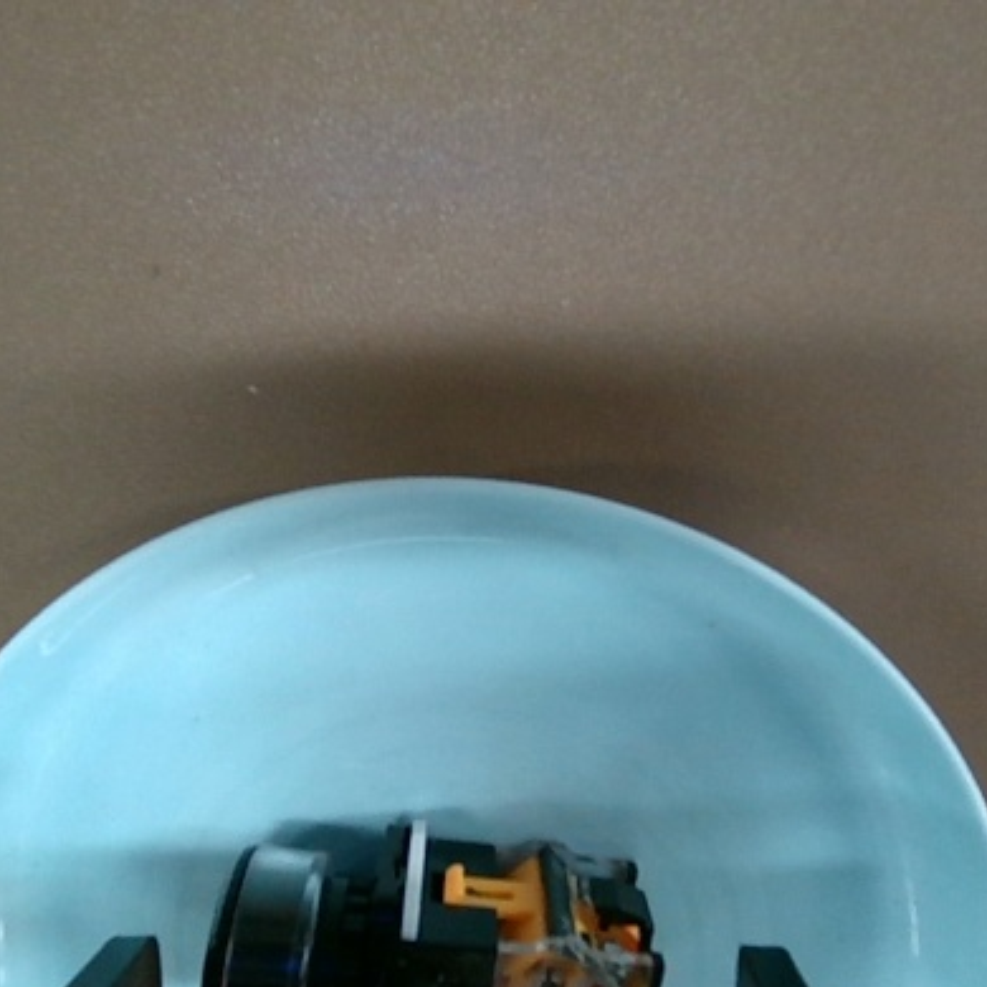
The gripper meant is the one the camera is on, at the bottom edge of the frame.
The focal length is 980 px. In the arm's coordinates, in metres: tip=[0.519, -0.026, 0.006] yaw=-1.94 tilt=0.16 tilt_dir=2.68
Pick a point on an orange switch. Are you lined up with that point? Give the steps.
Orange switch: at (444, 985)
Going straight down, the gripper lands at: (457, 967)
Gap right in the picture ≈ -0.001 m
Gap up in the picture ≈ 0.008 m
Picture right, in the arm's axes = (cos(yaw), sin(yaw)) = (cos(-1.94), sin(-1.94)) = (-0.361, -0.933)
Picture up, in the arm's axes = (-sin(yaw), cos(yaw)) = (0.933, -0.361)
Move = gap right × picture right + gap up × picture up = -0.001 × (-0.361, -0.933) + 0.008 × (0.933, -0.361) = (0.008, -0.002) m
New position = tip + move = (0.519, -0.026) + (0.008, -0.002) = (0.527, -0.028) m
Distance to move = √(0.008² + (-0.002)²) = 0.008 m
Lined up (within 0.02 m)? 0.008 < 0.02, so yes
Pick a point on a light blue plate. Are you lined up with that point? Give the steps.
Light blue plate: at (444, 661)
Going straight down, the gripper lands at: (457, 967)
Gap right in the picture ≈ -0.001 m
Gap up in the picture ≈ 0.051 m
Picture right, in the arm's axes = (cos(yaw), sin(yaw)) = (cos(-1.94), sin(-1.94)) = (-0.361, -0.933)
Picture up, in the arm's axes = (-sin(yaw), cos(yaw)) = (0.933, -0.361)
Move = gap right × picture right + gap up × picture up = -0.001 × (-0.361, -0.933) + 0.051 × (0.933, -0.361) = (0.048, -0.017) m
New position = tip + move = (0.519, -0.026) + (0.048, -0.017) = (0.567, -0.043) m
Distance to move = √(0.048² + (-0.017)²) = 0.051 m
Lined up (within 0.02 m)? 0.051 ≥ 0.02, so no
